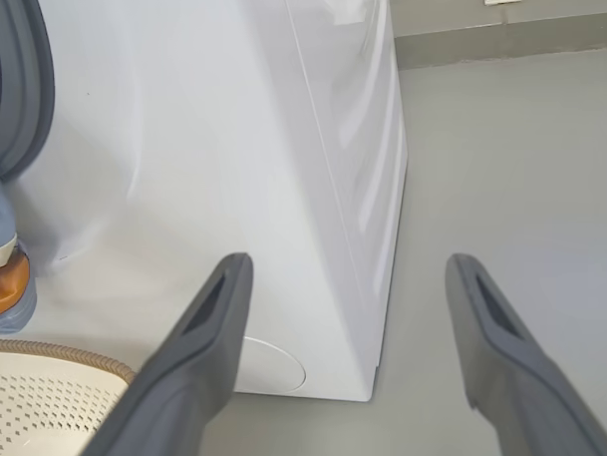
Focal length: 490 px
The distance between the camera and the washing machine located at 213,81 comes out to 9.8 inches.
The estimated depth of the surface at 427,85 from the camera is 34.1 inches.
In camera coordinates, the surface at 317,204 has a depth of 12.2 inches.
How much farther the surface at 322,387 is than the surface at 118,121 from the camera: 6.4 inches.
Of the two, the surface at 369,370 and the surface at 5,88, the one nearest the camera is the surface at 5,88.
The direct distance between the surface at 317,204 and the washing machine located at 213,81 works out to 4.0 inches.
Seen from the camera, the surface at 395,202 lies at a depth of 24.1 inches.
